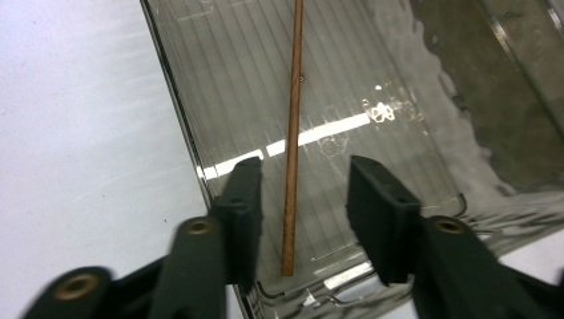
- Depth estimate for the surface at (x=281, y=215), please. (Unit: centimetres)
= 18.0
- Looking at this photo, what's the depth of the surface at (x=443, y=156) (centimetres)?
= 19.9
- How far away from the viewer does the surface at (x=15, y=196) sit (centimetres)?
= 16.8
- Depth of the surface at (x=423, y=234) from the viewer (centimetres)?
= 7.1
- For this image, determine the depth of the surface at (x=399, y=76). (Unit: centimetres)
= 21.1
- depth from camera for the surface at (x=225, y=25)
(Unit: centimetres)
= 20.8
